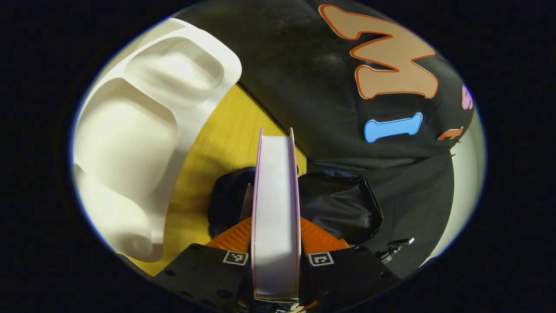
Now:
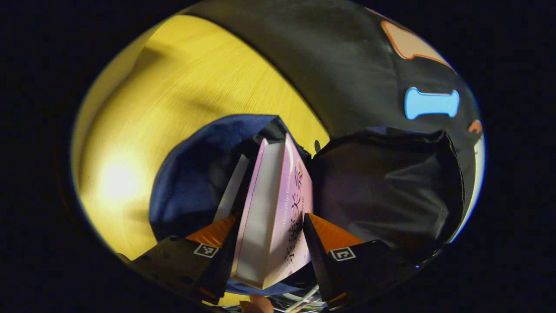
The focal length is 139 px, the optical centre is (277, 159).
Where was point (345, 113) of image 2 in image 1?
[316, 142]
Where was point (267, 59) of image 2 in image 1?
[258, 105]
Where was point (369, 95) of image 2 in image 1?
[335, 130]
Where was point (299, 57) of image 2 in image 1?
[283, 107]
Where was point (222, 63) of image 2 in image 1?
[230, 117]
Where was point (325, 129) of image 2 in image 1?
[301, 153]
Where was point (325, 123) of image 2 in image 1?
[301, 149]
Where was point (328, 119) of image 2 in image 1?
[304, 146]
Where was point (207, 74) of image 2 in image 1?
[222, 128]
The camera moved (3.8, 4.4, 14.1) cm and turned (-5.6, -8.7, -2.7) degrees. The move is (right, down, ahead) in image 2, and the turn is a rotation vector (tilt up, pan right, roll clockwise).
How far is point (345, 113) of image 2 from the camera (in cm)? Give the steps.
In image 1: (316, 142)
Lens distortion: too large to triangulate
Depth by eye ≈ 38.8 cm
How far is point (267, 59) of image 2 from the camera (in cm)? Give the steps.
In image 1: (258, 105)
Lens distortion: too large to triangulate
Depth by eye ≈ 26.8 cm
